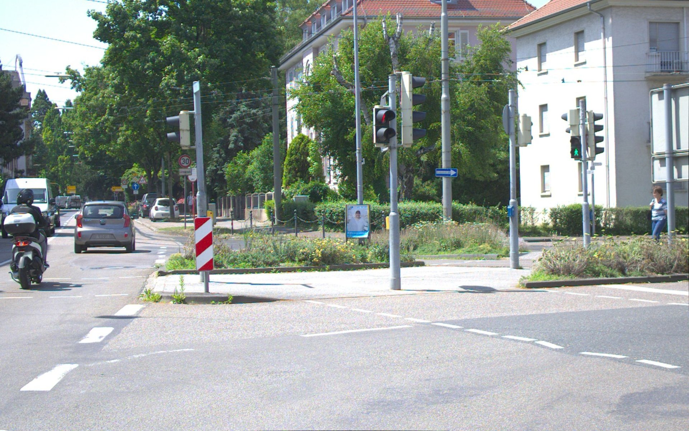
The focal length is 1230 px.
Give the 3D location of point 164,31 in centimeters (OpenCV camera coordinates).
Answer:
(-757, -759, 5233)

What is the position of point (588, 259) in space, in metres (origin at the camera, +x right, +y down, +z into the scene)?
(4.09, 0.80, 20.43)

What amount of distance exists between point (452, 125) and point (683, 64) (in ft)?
35.5

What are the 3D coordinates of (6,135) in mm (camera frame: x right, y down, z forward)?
(-19105, -4262, 70059)

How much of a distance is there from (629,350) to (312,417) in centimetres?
460

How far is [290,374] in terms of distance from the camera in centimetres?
1031

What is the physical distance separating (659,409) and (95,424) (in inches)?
155

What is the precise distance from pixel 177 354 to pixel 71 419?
3.22 meters

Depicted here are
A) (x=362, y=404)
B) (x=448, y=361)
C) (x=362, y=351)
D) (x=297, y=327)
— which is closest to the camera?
(x=362, y=404)

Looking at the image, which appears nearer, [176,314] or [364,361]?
[364,361]

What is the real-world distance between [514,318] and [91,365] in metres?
5.89

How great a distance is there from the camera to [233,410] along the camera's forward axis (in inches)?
343

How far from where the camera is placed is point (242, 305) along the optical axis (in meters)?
17.0

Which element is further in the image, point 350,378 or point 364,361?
point 364,361

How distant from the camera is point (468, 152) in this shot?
48.0 metres

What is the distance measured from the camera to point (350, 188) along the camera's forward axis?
199 ft

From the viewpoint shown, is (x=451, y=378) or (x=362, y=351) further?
(x=362, y=351)

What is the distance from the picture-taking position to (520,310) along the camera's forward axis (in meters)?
15.9

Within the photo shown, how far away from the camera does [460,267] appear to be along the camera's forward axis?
24.6 m

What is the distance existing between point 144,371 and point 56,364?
109 cm

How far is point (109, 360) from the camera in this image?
36.9 ft

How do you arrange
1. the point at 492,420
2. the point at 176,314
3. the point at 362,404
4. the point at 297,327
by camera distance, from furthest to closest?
the point at 176,314 → the point at 297,327 → the point at 362,404 → the point at 492,420

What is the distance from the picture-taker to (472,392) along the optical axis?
9511 millimetres
